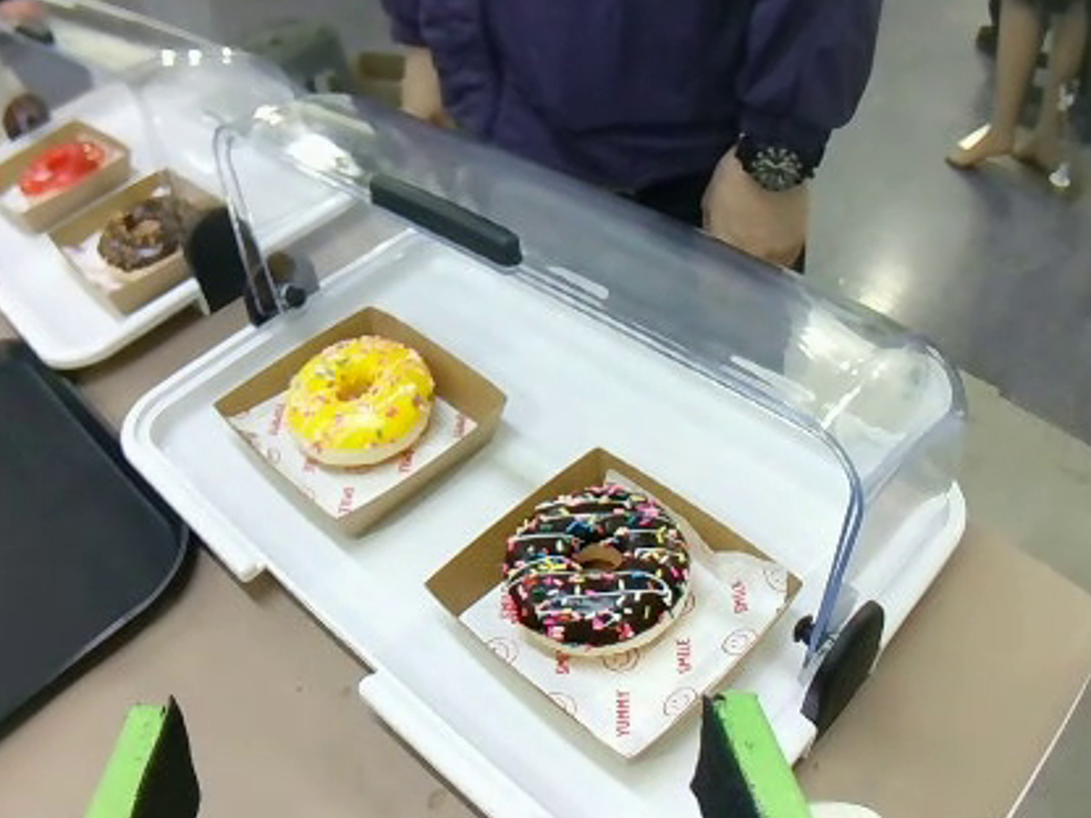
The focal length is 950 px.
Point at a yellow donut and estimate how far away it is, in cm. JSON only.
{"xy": [360, 402], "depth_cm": 56.5}
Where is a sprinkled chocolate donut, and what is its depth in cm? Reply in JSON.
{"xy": [599, 559], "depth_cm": 46.1}
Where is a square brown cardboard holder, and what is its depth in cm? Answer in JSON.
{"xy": [465, 389], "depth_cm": 58.2}
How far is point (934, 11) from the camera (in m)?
3.160
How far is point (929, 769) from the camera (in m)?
0.402
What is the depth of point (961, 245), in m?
2.143
